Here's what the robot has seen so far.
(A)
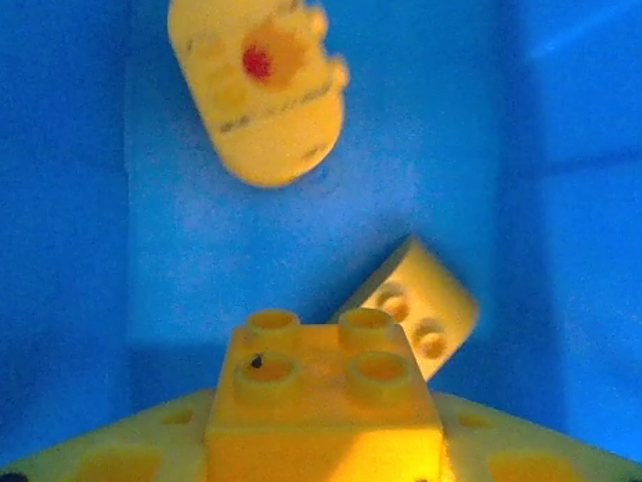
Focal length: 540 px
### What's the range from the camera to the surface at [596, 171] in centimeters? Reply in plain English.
Judging by eye, the surface at [596, 171] is 14.2 cm from the camera.

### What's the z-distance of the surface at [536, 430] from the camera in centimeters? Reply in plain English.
In camera coordinates, the surface at [536, 430] has a depth of 7.5 cm.

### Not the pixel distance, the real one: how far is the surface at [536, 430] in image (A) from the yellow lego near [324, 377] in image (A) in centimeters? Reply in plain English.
Taking depth into account, the surface at [536, 430] in image (A) and the yellow lego near [324, 377] in image (A) are 3.1 cm apart.

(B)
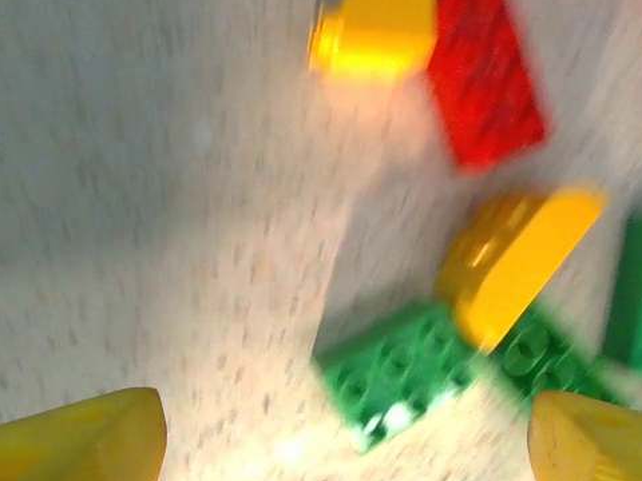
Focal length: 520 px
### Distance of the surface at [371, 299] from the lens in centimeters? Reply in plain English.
In this image, the depth of the surface at [371, 299] is roughly 19.1 cm.

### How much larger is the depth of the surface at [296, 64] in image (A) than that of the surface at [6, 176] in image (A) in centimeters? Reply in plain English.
The depth gap between the surface at [6, 176] in image (A) and the farther surface at [296, 64] in image (A) is 5.2 cm.

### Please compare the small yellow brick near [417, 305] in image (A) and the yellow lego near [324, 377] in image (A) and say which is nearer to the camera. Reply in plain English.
Weighing the small yellow brick near [417, 305] in image (A) against the yellow lego near [324, 377] in image (A) for camera distance, the nearer is the yellow lego.

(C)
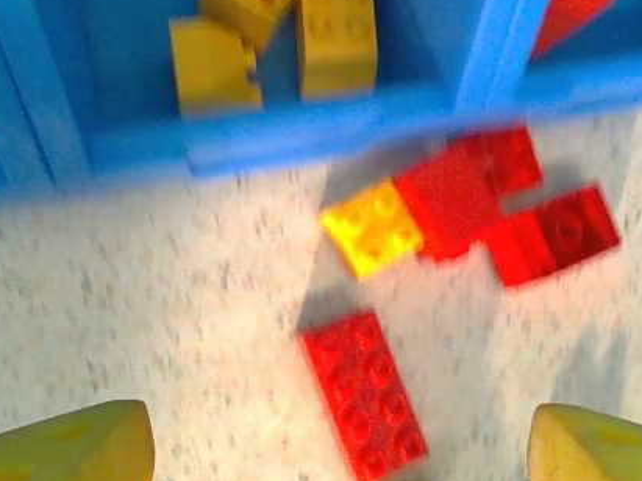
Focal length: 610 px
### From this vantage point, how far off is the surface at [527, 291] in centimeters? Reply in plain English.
The camera's distance to the surface at [527, 291] comes out to 28.2 cm.

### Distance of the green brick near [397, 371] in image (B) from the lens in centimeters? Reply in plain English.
Seen from the camera, the green brick near [397, 371] in image (B) lies at a depth of 17.3 cm.

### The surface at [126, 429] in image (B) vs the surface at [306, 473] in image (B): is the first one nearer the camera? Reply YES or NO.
YES.

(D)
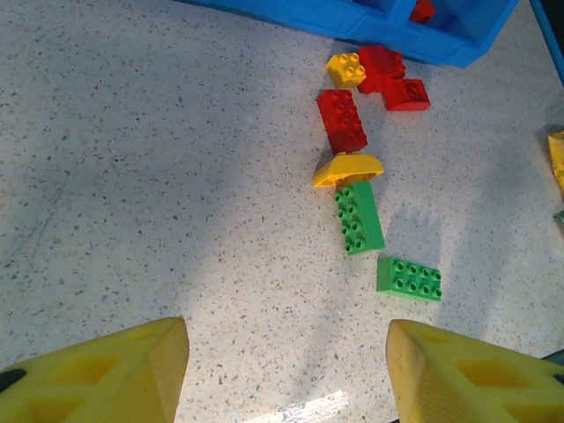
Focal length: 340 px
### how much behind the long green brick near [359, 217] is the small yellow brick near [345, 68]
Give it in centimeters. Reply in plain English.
Behind the long green brick near [359, 217], at a greater camera distance, sits the small yellow brick near [345, 68], by 5.8 cm.

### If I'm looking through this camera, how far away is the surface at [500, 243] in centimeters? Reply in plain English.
In camera coordinates, the surface at [500, 243] has a depth of 42.6 cm.

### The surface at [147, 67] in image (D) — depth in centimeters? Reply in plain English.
The surface at [147, 67] in image (D) appears at a camera distance of 29.0 cm.

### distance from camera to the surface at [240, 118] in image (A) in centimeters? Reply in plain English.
The camera sees the surface at [240, 118] in image (A) at a depth of 14.6 cm.

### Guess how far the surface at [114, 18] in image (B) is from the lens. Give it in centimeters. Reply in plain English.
The distance from the camera to the surface at [114, 18] in image (B) is 16.6 cm.

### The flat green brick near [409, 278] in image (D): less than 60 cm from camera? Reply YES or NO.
YES.

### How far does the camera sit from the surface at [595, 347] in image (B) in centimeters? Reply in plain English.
The distance between the lens and the surface at [595, 347] in image (B) is 21.2 cm.

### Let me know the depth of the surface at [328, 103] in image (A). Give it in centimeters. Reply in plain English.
Judging by eye, the surface at [328, 103] in image (A) is 14.9 cm from the camera.

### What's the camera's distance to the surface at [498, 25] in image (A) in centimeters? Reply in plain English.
The distance from the camera to the surface at [498, 25] in image (A) is 18.6 cm.

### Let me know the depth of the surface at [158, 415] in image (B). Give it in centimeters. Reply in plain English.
Looking through the camera, the surface at [158, 415] in image (B) is about 9.3 cm away.

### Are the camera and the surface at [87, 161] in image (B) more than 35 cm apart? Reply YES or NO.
NO.

